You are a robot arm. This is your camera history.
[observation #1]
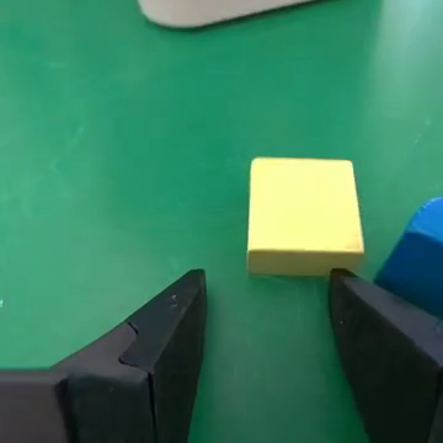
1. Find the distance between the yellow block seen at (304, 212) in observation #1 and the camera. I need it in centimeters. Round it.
10 cm from the camera.
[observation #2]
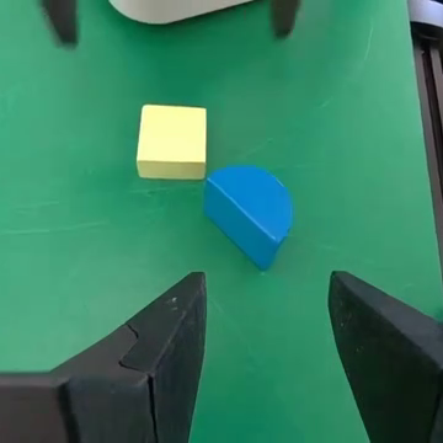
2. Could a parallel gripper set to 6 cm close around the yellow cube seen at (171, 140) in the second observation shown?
Yes.
